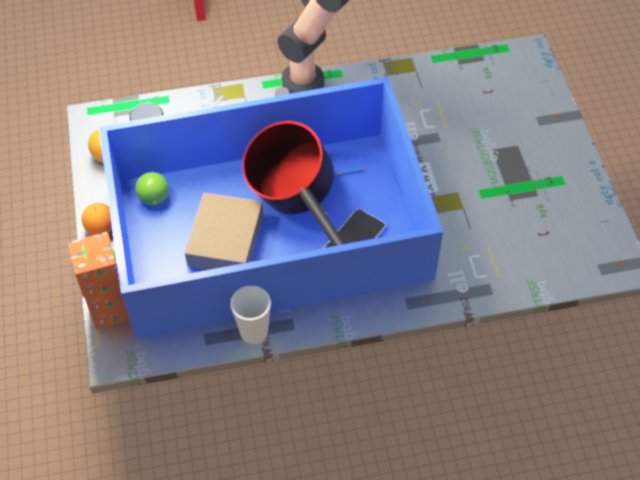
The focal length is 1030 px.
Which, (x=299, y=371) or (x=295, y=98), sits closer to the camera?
(x=295, y=98)

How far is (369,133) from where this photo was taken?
2252 mm

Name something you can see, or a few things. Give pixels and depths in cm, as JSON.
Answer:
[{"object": "box", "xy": [223, 232], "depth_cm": 206.1}]

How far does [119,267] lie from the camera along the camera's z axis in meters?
1.88

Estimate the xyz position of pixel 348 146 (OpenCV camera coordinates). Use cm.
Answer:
(6.2, -20.4, 224.7)

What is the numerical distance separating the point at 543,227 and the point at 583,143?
0.824 ft

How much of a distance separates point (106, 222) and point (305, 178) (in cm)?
41.8

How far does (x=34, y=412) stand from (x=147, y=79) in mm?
1136

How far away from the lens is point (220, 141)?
2163 millimetres

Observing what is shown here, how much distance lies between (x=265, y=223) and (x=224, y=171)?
16.5 cm

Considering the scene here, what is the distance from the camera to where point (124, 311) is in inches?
77.87

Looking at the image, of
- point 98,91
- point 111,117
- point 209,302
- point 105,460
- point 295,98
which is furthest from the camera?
point 98,91

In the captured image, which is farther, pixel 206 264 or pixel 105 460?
pixel 105 460

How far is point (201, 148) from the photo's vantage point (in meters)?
2.17

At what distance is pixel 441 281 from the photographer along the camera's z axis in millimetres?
2054

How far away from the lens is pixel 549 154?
7.332 ft

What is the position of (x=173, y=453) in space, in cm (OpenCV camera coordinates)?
(-35.6, 51.9, 250.3)

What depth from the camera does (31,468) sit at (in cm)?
248.4
